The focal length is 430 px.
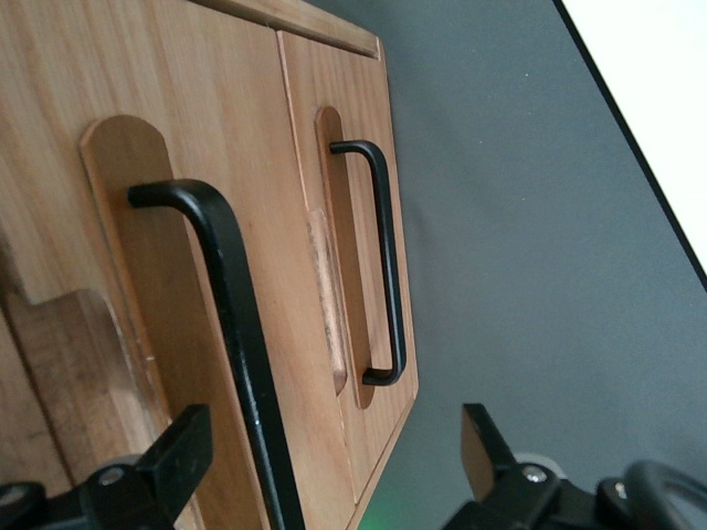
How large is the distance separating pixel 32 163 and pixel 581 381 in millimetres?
418

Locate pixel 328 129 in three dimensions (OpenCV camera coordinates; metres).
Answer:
(-0.018, -0.083, 0.259)

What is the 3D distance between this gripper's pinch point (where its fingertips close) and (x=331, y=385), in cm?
11.6

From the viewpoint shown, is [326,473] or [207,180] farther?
[326,473]

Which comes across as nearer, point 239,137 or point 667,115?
point 239,137

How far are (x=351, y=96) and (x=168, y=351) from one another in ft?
0.72

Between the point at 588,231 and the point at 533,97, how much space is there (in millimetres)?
115

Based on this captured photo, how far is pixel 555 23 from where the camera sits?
305 millimetres

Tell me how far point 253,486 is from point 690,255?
0.34m

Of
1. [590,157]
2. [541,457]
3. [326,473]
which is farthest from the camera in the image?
[541,457]

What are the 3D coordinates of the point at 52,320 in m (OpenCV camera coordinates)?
(-0.087, 0.016, 0.119)

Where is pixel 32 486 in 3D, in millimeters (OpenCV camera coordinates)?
(-76, 51, 98)

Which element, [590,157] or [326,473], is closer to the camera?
[326,473]

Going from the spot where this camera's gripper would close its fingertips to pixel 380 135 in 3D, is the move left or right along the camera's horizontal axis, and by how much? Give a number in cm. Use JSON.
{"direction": "right", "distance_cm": 2.8}

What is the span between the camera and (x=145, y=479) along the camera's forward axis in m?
0.11

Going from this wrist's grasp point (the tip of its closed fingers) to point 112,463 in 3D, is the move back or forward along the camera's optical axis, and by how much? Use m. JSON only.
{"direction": "back", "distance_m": 0.037}

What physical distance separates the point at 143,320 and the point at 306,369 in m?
0.12

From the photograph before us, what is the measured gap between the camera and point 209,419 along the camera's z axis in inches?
5.56

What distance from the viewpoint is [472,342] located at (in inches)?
16.29

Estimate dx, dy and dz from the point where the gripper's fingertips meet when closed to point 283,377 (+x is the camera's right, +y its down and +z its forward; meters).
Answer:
(-0.029, 0.004, 0.063)

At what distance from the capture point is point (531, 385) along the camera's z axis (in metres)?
0.40

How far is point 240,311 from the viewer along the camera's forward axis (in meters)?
0.13

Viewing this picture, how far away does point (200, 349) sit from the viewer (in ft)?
0.52

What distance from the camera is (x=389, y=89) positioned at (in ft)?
1.21

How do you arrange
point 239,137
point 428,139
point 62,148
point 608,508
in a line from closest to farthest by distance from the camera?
point 608,508 < point 62,148 < point 239,137 < point 428,139

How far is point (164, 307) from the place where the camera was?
14.3 centimetres

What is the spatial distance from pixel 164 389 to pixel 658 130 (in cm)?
34.6
